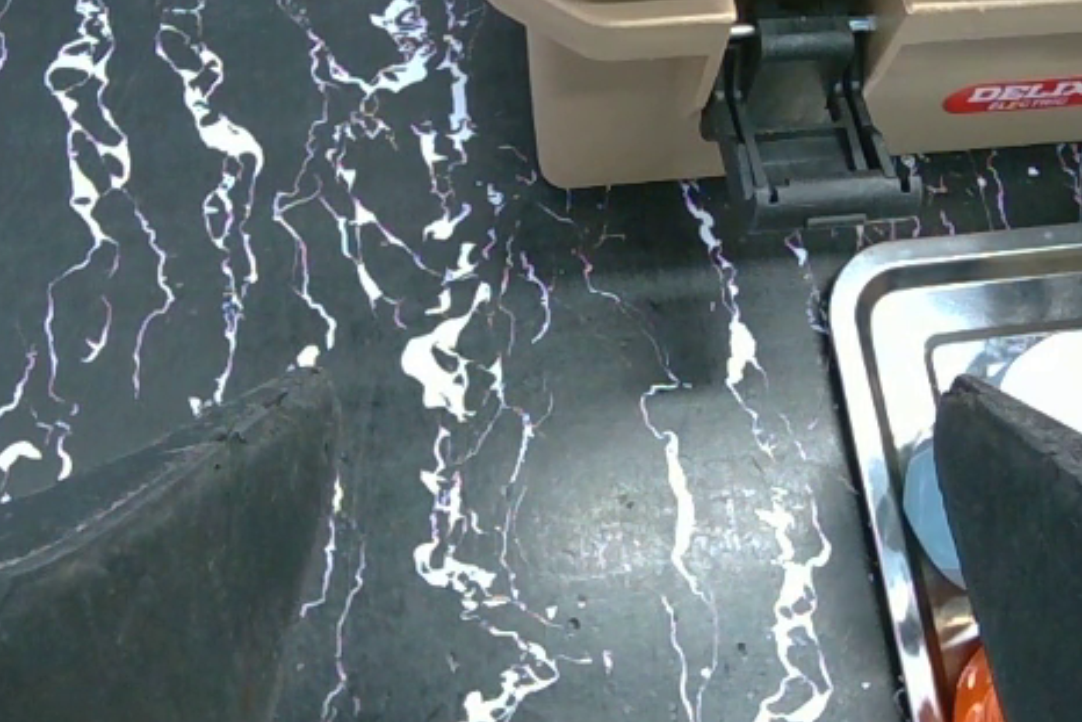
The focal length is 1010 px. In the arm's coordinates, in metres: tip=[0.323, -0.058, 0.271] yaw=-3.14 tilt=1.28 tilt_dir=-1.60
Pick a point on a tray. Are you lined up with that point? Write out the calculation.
Tray: at (946, 305)
Going straight down, the gripper lands at: (572, 574)
Error right in the picture ~ 0.158 m
Error up in the picture ~ 0.115 m
Picture right, in the arm's axes = (cos(yaw), sin(yaw)) = (cos(-3.14), sin(-3.14)) = (-1.000, -0.002)
Picture up, in the arm's axes = (-sin(yaw), cos(yaw)) = (0.002, -1.000)
Move = error right * picture right + error up * picture up = 0.158 * (-1.000, -0.002) + 0.115 * (0.002, -1.000) = (-0.158, -0.115) m
Goal = tip + move = (0.323, -0.058) + (-0.158, -0.115) = (0.165, -0.173) m
Length of the move = sqrt((-0.158)**2 + (-0.115)**2) = 0.195 m
Lined up (within 0.02 m)? 0.195 >= 0.02, so no
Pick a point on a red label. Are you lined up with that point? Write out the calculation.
Red label: at (1055, 91)
Going straight down, the gripper lands at: (572, 574)
Error right in the picture ~ 0.185 m
Error up in the picture ~ 0.183 m
Picture right, in the arm's axes = (cos(yaw), sin(yaw)) = (cos(-3.14), sin(-3.14)) = (-1.000, -0.002)
Picture up, in the arm's axes = (-sin(yaw), cos(yaw)) = (0.002, -1.000)
Move = error right * picture right + error up * picture up = 0.185 * (-1.000, -0.002) + 0.183 * (0.002, -1.000) = (-0.185, -0.183) m
Goal = tip + move = (0.323, -0.058) + (-0.185, -0.183) = (0.138, -0.241) m
Length of the move = sqrt((-0.185)**2 + (-0.183)**2) = 0.260 m
Lined up (within 0.02 m)? 0.260 >= 0.02, so no
